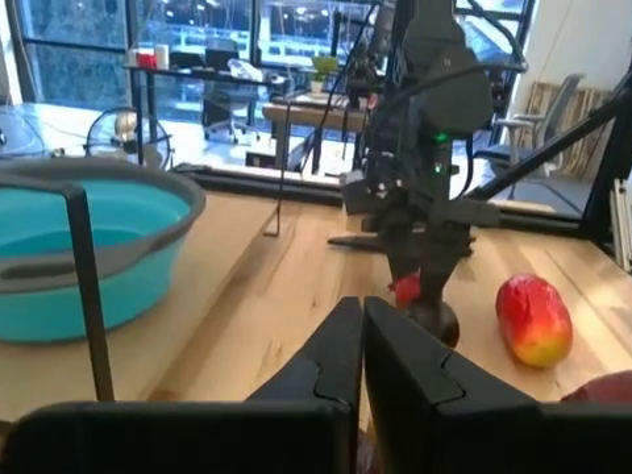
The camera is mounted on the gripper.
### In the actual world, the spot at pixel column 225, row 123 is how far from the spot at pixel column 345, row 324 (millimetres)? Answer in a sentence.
Between the spot at pixel column 225, row 123 and the spot at pixel column 345, row 324, the distance is 3931 mm.

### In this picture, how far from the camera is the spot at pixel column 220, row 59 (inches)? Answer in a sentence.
The distance from the camera to the spot at pixel column 220, row 59 is 147.4 in.

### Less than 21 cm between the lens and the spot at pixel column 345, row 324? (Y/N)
Y.

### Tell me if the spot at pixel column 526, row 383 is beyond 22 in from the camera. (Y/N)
N.

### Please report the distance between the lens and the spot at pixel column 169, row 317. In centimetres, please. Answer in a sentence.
The range from the camera to the spot at pixel column 169, row 317 is 32.7 cm.

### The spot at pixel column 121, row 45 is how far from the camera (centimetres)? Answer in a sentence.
The depth of the spot at pixel column 121, row 45 is 388.7 cm.

